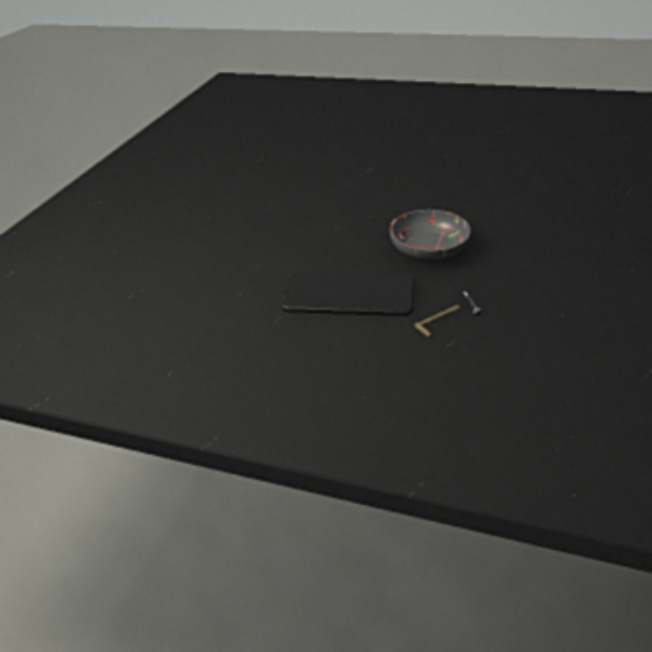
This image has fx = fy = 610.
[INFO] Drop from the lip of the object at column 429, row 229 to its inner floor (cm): 2.5
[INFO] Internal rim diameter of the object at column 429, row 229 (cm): 9.6
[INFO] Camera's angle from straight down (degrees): 51
